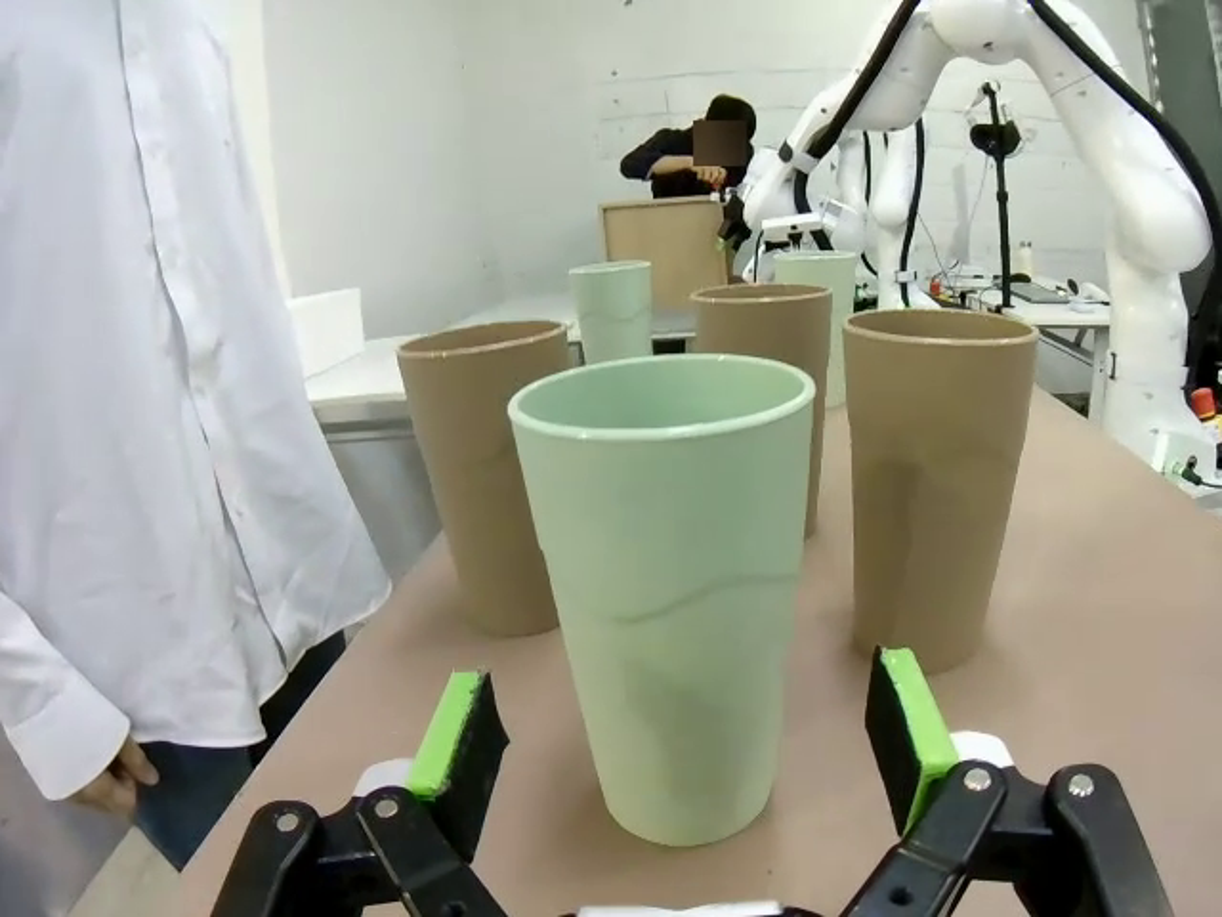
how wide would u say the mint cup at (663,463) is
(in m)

0.07

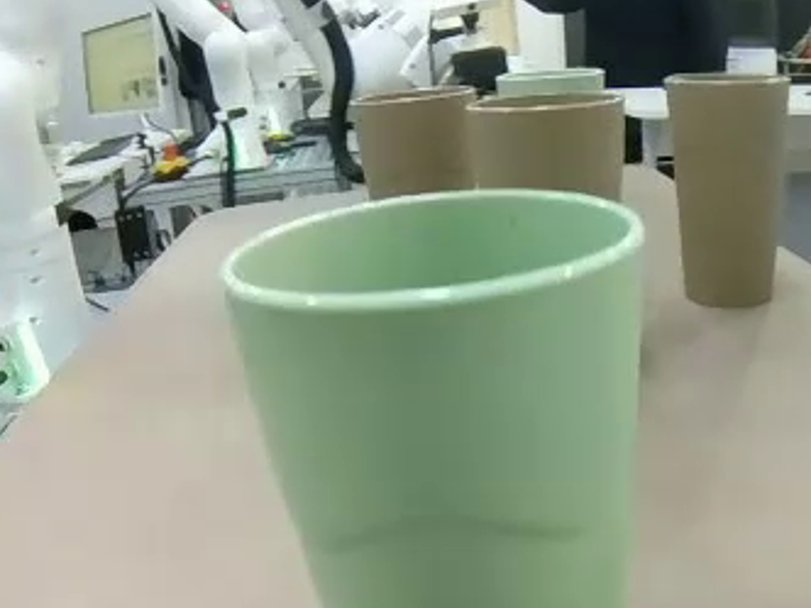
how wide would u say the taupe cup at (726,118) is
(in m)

0.07

